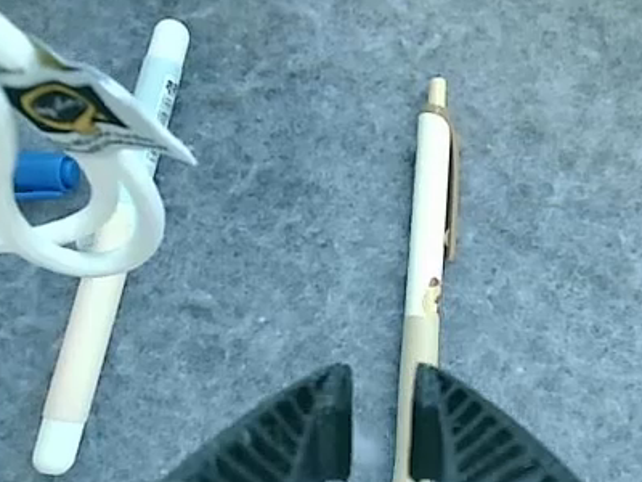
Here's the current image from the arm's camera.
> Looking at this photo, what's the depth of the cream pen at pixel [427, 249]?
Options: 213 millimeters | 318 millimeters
213 millimeters
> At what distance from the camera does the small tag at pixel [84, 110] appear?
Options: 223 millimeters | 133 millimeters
133 millimeters
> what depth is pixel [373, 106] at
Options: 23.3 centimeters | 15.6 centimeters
23.3 centimeters
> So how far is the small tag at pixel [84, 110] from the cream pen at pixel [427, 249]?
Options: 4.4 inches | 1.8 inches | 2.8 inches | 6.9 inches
4.4 inches
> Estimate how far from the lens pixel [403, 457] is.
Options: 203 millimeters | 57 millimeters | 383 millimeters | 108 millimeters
203 millimeters
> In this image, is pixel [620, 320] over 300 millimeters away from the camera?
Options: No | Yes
No
